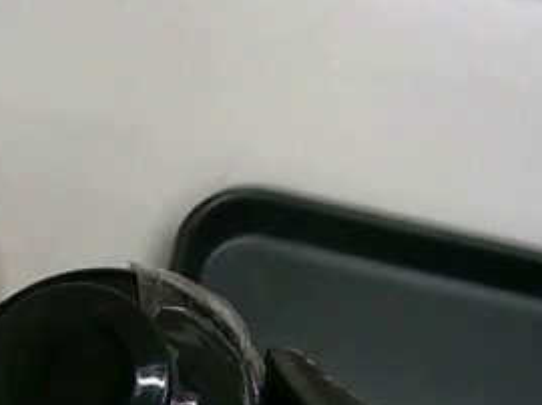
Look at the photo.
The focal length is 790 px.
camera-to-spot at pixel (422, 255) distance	38 cm
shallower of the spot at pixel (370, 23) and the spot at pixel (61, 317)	the spot at pixel (61, 317)
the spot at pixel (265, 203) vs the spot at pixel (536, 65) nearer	the spot at pixel (265, 203)
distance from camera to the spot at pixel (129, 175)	39 cm
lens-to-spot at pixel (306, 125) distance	42 cm
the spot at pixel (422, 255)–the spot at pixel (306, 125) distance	9 cm
